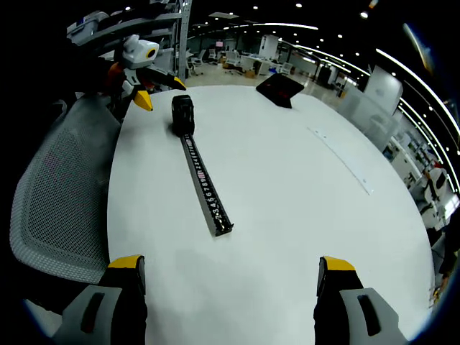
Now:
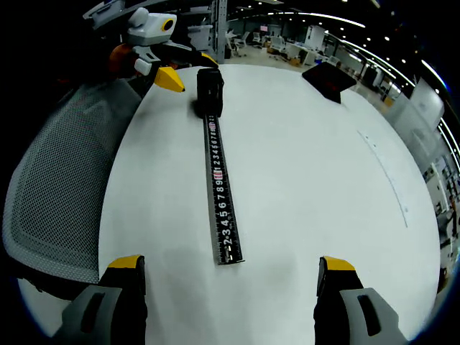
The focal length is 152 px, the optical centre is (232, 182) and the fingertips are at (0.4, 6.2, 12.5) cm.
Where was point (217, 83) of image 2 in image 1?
[189, 108]
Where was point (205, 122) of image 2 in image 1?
[182, 140]
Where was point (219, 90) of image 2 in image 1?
[191, 114]
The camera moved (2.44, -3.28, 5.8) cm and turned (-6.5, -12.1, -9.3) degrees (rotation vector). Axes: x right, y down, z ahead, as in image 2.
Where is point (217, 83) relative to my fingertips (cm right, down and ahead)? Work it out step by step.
Match in image 1: (189, 108)
Lens distortion: too large to triangulate
Depth by eye: about 22.7 cm
Right of the camera: about -2.6 cm
Down from the camera: about -17.6 cm
From the fingertips = (right, down, depth) - fingertips = (-2.6, -17.6, 22.7) - (0.4, 6.2, 12.5) = (-3.0, -23.8, 10.2) cm
If I closed now, would that point be between the fingertips? no
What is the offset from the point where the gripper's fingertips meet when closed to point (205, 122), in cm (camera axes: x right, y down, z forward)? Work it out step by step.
Match in image 1: (182, 140)
Lens distortion: small
Without the rotation = (182, 140) rotated by (6.5, 12.1, 9.3) degrees = (223, 118)
Parallax in x = 223 - 205 = 18 px
Pixels from centre = 223 - 232 = -9 px
Depth = (focal length * move right - pixels from centre * move ahead) / parallax = (152 * 2.44 - (-9) * 5.8) / 18 = (370.88 - (-52.2)) / 18 = 423.08 / 18 = 23.5 cm
Right of the camera: about -4.5 cm
Down from the camera: about -9.9 cm
From the fingertips = (right, down, depth) - fingertips = (-4.5, -9.9, 23.5) - (0.4, 6.2, 12.5) = (-4.9, -16.1, 11.0) cm
If I closed now, would that point be between the fingertips? no
